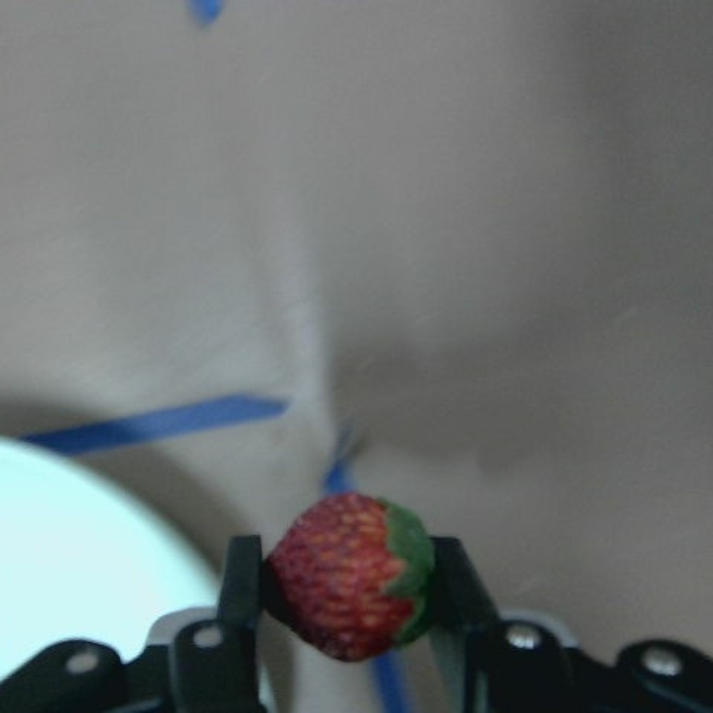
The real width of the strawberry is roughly 3.3 cm.
